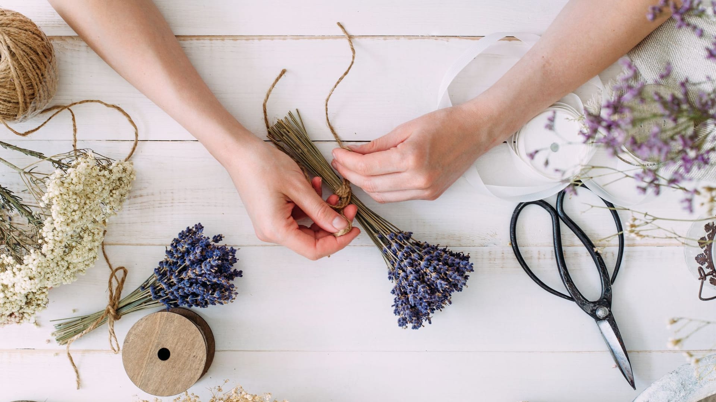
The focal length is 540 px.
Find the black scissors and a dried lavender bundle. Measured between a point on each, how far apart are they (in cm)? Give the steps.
Black scissors: at (574, 293), depth: about 48.8 cm
Dried lavender bundle: at (395, 245), depth: about 46.1 cm
Offset across the image: about 17.1 cm
Depth offset = 48.8 - 46.1 = 2.7 cm
Distance = sqrt(offset across the image^2 + depth offset^2) = sqrt(17.1^2 + 2.7^2) = 17.3 cm
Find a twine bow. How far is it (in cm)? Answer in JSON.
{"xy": [107, 313], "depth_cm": 49.3}
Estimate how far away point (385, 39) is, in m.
0.497
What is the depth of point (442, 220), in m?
0.505
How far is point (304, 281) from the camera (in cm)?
50.6
